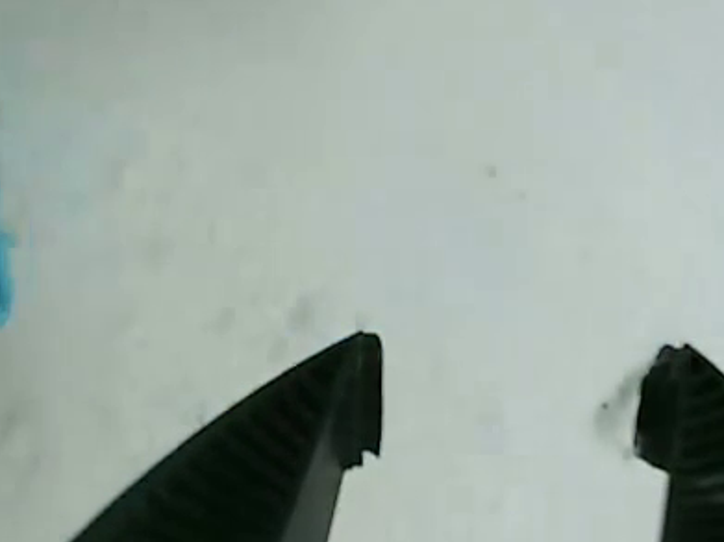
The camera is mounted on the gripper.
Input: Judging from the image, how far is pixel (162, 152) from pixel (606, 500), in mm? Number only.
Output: 197
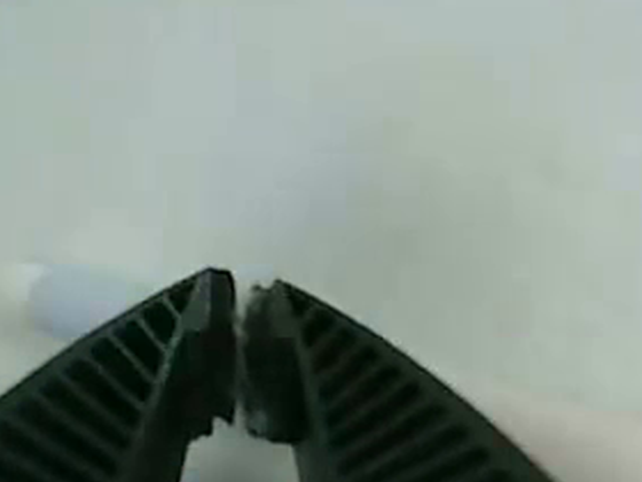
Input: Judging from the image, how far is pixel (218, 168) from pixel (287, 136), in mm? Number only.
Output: 17
